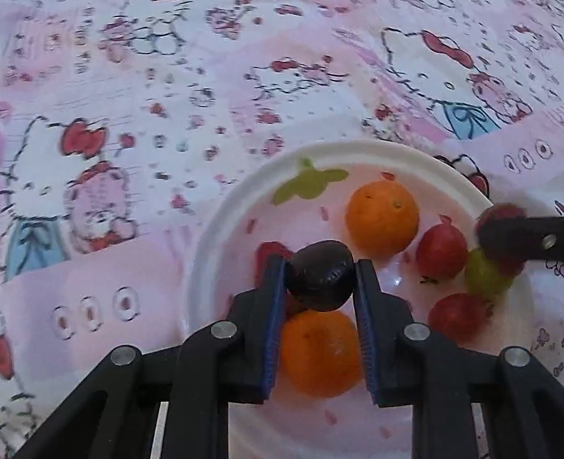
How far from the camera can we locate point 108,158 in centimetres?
19.6

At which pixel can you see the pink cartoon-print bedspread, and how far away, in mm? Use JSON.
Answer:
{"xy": [97, 95], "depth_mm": 223}

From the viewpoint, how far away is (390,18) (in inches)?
10.76

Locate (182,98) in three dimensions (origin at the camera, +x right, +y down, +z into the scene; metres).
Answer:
(-0.075, -0.093, 0.226)

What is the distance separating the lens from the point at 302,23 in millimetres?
272

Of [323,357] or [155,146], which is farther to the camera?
[155,146]

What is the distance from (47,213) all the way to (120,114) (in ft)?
0.301

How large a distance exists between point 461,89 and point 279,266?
0.765 feet

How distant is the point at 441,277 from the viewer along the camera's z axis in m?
0.181

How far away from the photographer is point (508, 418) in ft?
0.166

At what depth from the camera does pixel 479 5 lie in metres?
0.305

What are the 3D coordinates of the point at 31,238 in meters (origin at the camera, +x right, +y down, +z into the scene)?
(-0.152, 0.012, 0.162)

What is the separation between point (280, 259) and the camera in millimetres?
116

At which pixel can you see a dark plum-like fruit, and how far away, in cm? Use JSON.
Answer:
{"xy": [320, 277], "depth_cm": 11.1}

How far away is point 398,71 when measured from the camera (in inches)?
9.66

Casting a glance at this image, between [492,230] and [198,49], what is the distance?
10.39 inches

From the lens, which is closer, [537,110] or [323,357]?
[323,357]

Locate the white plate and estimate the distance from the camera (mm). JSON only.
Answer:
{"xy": [228, 225], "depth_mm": 181}

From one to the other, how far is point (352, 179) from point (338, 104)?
0.200ft

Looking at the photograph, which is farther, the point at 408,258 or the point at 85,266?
the point at 408,258
